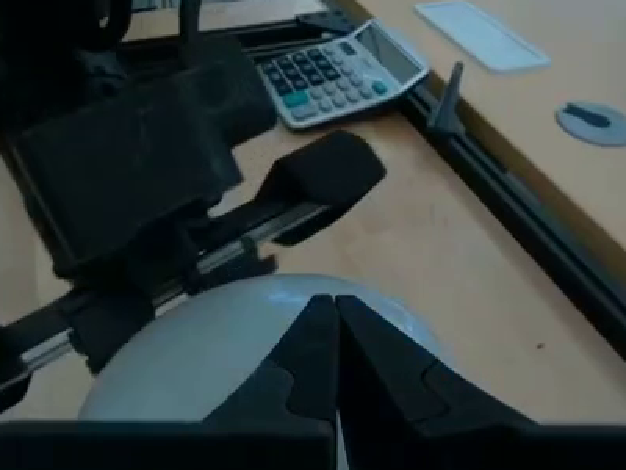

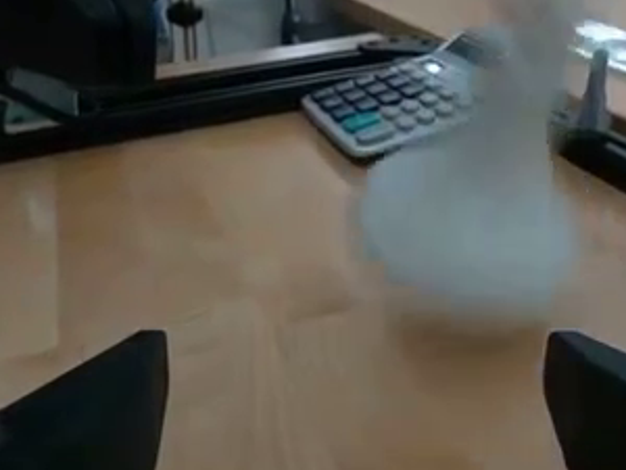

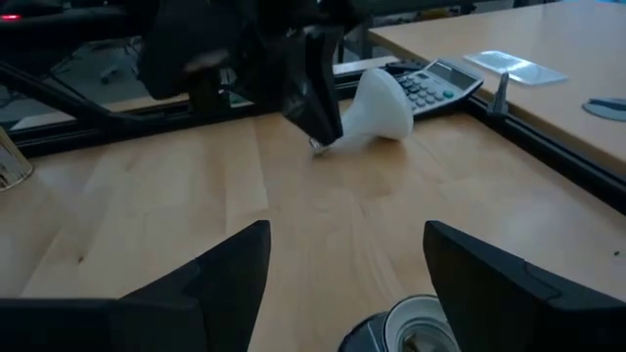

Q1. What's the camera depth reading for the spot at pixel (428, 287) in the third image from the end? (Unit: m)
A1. Around 0.357 m.

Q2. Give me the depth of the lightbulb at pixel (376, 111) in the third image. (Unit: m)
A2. Around 0.368 m.

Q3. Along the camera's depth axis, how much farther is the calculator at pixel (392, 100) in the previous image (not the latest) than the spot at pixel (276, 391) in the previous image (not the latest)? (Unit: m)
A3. Around 0.208 m.

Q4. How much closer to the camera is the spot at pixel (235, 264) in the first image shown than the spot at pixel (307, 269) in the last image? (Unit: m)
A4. 0.069 m.

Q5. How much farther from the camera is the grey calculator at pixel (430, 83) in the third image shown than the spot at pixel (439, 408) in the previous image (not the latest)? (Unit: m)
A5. 0.235 m.

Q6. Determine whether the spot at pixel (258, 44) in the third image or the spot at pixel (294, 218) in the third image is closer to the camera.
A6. The spot at pixel (258, 44) in the third image.

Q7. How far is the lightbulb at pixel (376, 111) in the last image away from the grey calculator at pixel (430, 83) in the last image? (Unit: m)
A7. Around 0.158 m.

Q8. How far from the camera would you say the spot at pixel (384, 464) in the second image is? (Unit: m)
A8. Around 0.219 m.

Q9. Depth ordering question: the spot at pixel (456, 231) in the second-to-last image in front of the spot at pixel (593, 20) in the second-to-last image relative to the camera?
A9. Yes.

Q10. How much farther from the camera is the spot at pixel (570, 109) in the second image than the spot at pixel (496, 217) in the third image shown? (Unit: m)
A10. 0.142 m.

